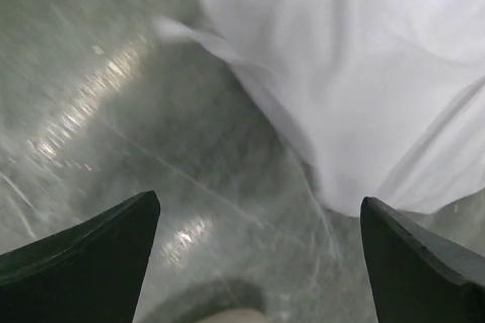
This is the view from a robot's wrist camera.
### How far do the arm's fingertips sit from the white cloth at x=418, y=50? Round it. Use a full sentence.
The gap from the gripper tips to the white cloth is around 13 cm.

